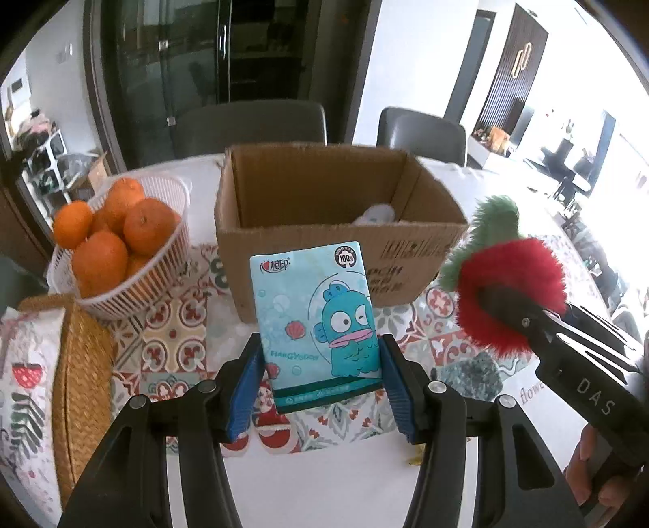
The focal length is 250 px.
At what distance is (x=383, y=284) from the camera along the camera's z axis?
263 millimetres

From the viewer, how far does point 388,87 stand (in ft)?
3.513

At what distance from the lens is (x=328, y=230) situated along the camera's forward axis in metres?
0.181

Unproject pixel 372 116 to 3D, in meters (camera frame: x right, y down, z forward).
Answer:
(0.295, -0.937, 1.226)

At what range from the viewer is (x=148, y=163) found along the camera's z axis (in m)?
1.225

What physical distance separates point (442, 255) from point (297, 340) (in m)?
0.199

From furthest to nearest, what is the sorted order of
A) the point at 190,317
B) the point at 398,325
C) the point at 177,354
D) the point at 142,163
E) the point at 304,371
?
1. the point at 142,163
2. the point at 398,325
3. the point at 190,317
4. the point at 177,354
5. the point at 304,371

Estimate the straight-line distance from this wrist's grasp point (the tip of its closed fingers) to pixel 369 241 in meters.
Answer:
0.101

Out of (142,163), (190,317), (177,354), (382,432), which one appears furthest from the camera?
(142,163)

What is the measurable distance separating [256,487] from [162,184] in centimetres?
45.1

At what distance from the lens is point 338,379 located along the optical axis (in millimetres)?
102

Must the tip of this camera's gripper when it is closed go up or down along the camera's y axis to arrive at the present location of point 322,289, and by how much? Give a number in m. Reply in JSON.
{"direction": "up", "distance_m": 0.029}

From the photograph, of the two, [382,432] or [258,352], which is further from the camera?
[382,432]

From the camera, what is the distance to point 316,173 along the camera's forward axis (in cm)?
29.4

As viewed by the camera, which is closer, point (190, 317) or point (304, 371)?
point (304, 371)

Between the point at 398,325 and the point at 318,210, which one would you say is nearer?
the point at 398,325

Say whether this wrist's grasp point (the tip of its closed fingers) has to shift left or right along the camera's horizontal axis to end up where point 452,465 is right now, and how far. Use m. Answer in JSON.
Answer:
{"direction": "right", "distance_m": 0.033}

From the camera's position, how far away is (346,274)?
0.111m

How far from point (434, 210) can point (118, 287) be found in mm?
371

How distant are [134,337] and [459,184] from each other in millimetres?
772

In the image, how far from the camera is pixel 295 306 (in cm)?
10.4

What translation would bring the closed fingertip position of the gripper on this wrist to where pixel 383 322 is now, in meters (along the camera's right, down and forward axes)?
(0.081, 0.025, 0.182)

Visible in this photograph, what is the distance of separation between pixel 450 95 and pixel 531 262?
1.679m

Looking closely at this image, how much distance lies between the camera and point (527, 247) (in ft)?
0.335

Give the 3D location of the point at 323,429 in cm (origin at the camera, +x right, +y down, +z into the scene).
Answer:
(0.2, 16.2, 22.9)

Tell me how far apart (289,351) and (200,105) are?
1534mm

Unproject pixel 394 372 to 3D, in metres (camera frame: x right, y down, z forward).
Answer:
(0.028, 0.037, 0.089)
